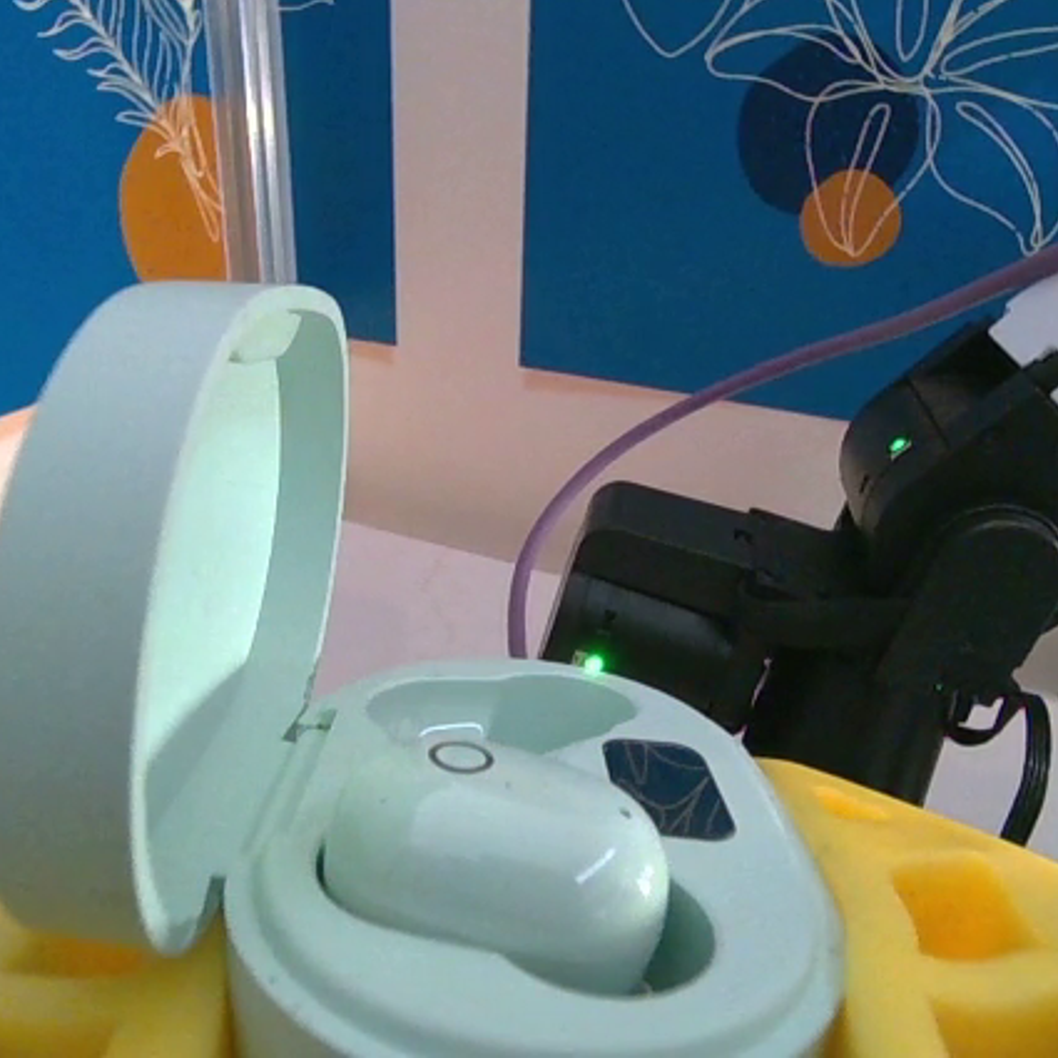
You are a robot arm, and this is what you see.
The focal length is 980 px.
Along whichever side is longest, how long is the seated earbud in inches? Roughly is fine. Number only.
1
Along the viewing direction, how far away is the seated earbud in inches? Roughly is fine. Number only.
3
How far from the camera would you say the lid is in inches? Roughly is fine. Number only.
2
